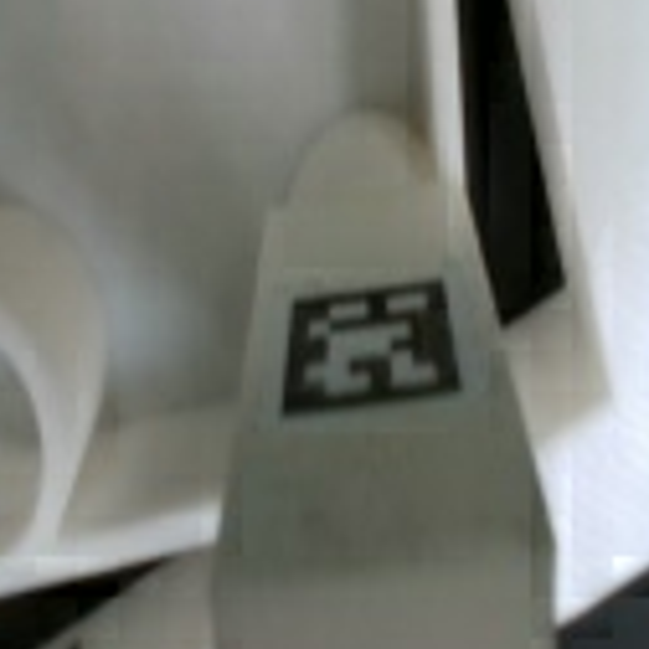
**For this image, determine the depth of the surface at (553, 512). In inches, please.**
5.4 inches

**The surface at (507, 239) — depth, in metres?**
0.157 metres

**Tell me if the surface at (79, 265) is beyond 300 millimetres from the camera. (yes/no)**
No

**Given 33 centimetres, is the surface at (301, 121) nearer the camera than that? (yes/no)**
Yes

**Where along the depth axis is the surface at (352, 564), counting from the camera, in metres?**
0.073 metres

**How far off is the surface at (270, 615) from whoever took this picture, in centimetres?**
7.3 centimetres

